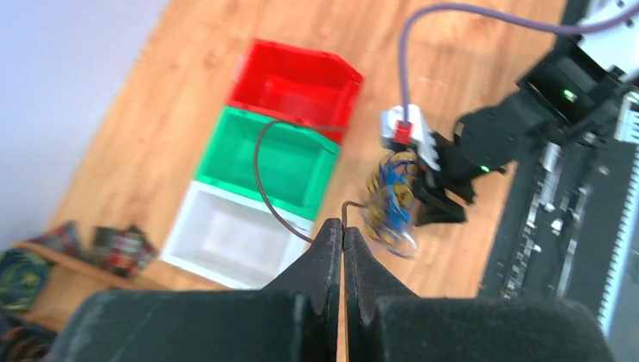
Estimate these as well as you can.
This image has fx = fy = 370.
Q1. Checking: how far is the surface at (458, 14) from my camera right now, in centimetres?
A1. 61.9 centimetres

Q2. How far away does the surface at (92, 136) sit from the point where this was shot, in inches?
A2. 27.9 inches

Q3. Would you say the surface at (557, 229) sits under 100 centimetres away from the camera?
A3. yes

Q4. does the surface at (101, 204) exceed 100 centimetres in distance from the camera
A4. no

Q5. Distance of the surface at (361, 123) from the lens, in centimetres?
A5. 60.6 centimetres

